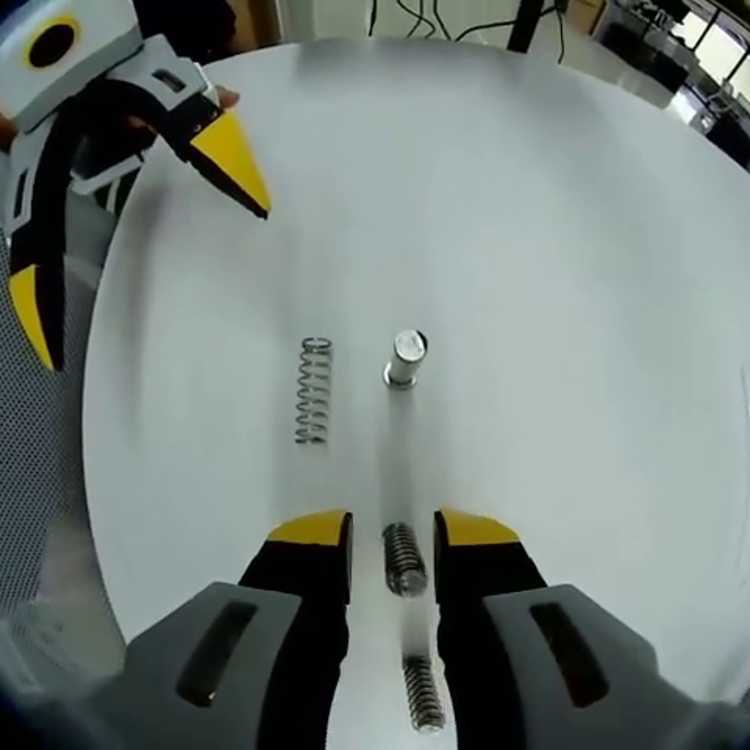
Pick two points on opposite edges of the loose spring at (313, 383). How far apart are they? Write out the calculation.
Physical span ≈ 5.5 cm
Edge pixels: (311, 444), (315, 337)
Apparent span = √((315 − 311)² + (444 − 337)²) = 107 px
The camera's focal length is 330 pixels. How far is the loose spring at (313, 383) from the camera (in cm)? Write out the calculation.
Distance = focal length × physical span / apparent span = 330 × 5.5 / 107 = 17.0 cm
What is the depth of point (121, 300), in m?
0.171
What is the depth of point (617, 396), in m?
0.167
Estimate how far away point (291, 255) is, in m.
0.179
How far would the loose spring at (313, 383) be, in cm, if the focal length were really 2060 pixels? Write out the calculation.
Distance = focal length × physical span / apparent span = 2060 × 5.5 / 107 = 105.9 cm
